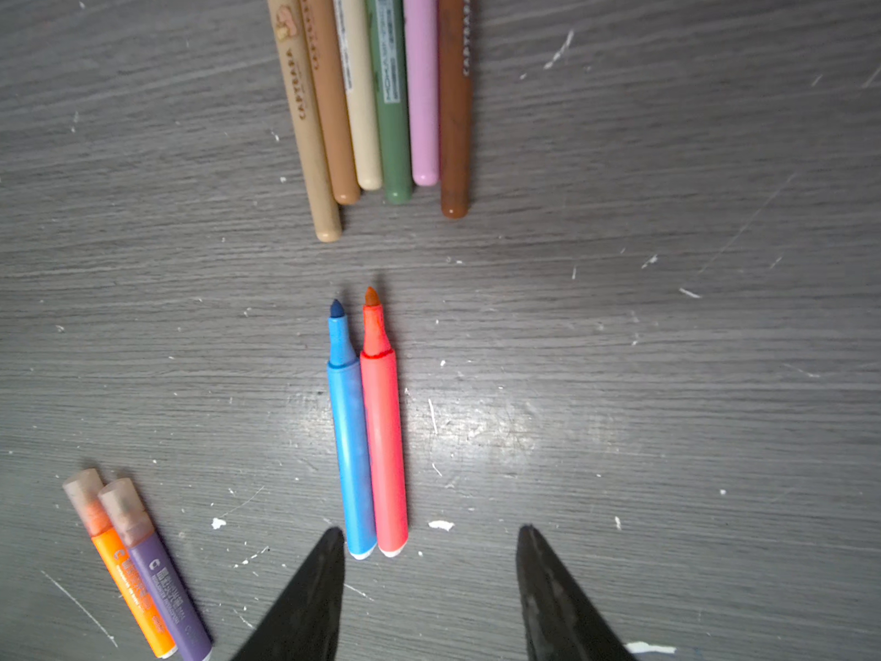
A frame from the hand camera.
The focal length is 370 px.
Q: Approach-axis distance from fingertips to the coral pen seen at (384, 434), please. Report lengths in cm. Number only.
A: 6.4
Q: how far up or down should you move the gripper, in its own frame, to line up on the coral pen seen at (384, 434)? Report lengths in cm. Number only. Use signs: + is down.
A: 2.1
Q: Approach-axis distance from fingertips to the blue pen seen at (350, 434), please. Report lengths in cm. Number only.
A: 6.6
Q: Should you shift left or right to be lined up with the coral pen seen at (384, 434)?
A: left
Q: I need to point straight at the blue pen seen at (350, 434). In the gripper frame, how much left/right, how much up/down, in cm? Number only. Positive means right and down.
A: [-3.6, 2.3]
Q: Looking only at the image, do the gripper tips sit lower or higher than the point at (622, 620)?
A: higher
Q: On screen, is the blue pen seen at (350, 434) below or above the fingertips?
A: above
